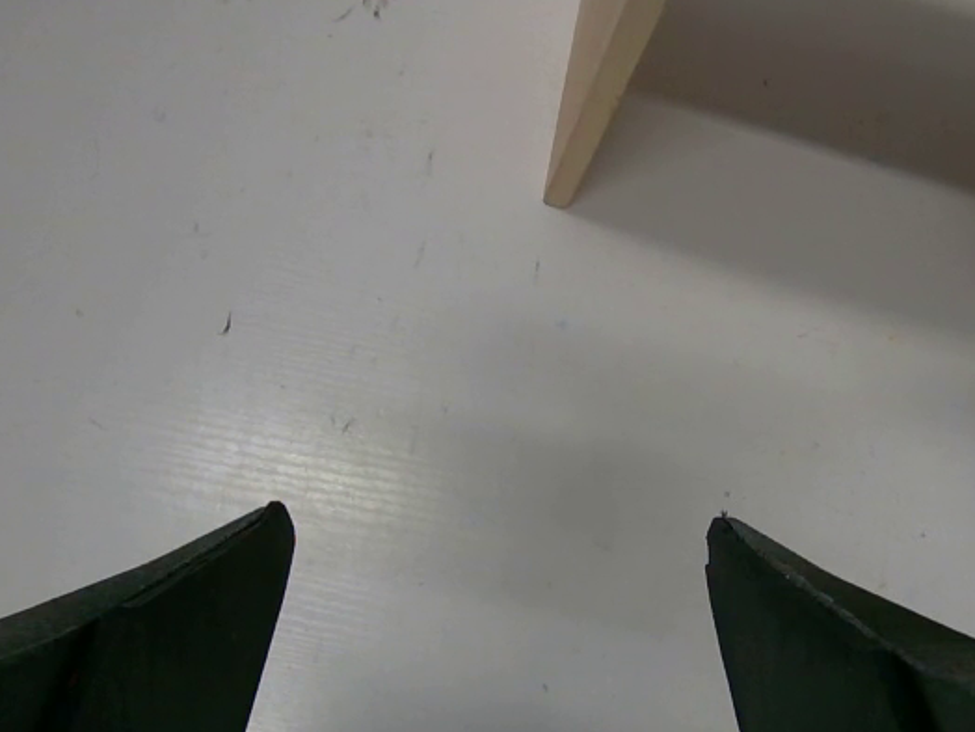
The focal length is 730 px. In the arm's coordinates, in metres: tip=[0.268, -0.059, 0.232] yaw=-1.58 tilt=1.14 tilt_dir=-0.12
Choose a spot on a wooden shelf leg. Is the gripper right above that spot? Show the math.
Wooden shelf leg: at (616, 19)
Where the gripper would land: (416, 584)
Error right in the picture ≈ 0.057 m
Error up in the picture ≈ 0.213 m
Picture right, in the arm's axes = (cos(yaw), sin(yaw)) = (cos(-1.58), sin(-1.58)) = (-0.009, -1.000)
Picture up, in the arm's axes = (-sin(yaw), cos(yaw)) = (1.000, -0.009)
Move = error right * picture right + error up * picture up = 0.057 * (-0.009, -1.000) + 0.213 * (1.000, -0.009) = (0.212, -0.059) m
Goal = tip + move = (0.268, -0.059) + (0.212, -0.059) = (0.480, -0.118) m
Length of the move = sqrt(0.212^2 + (-0.059)^2) = 0.220 m
Lined up (within 0.02 m)? 0.220 >= 0.02, so no
